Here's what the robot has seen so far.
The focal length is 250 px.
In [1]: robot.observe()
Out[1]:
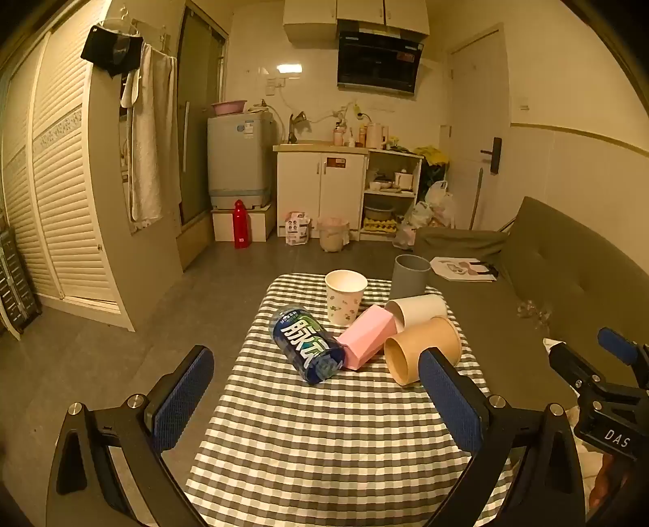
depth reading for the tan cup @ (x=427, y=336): 0.301 m
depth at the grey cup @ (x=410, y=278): 0.426 m
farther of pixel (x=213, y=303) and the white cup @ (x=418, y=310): pixel (x=213, y=303)
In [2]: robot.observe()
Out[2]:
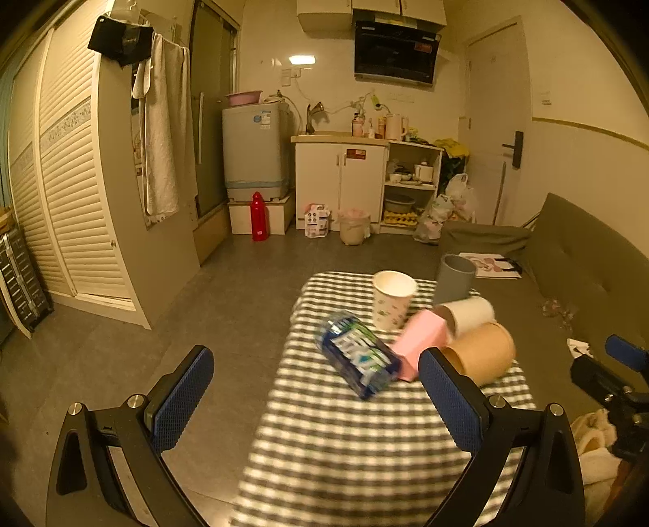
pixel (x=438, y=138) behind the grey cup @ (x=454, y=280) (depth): 1.494 m
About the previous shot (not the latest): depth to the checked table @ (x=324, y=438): 0.252 m
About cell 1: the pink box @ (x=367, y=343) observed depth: 0.337 m
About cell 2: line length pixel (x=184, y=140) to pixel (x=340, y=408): 1.424 m
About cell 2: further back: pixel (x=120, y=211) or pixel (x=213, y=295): pixel (x=213, y=295)
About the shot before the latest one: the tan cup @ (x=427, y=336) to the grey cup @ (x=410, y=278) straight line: 0.148 m
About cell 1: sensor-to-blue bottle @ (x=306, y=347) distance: 0.306 m
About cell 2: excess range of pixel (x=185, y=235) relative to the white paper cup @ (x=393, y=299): 0.980 m
